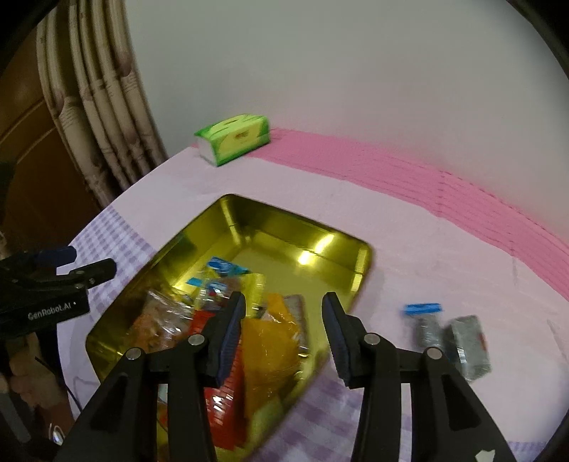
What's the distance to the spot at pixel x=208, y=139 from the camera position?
Estimated at 356 millimetres.
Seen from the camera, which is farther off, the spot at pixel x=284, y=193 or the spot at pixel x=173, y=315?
The spot at pixel x=284, y=193, it's more distant.
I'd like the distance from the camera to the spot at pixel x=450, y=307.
The spot at pixel x=450, y=307 sits about 165 millimetres away.
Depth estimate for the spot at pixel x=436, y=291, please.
Approximately 180 millimetres.
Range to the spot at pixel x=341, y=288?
About 200 millimetres from the camera.
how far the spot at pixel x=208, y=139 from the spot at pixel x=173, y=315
Around 318 millimetres, point to point.
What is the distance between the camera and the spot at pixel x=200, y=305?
It's about 171 millimetres away.
